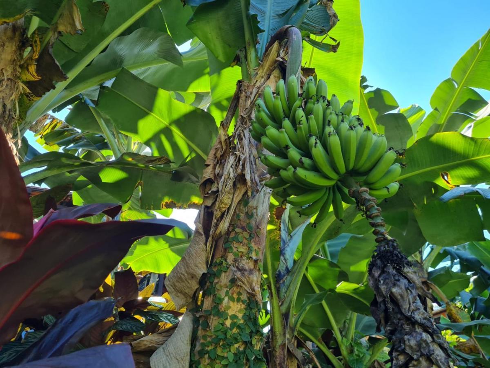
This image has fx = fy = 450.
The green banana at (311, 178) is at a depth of 142 cm.
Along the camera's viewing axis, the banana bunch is 140 cm out.
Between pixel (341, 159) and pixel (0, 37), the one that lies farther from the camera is pixel (0, 37).
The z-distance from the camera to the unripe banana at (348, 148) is 142 cm.
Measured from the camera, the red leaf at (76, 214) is 127 cm away.
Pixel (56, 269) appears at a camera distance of 115 cm.
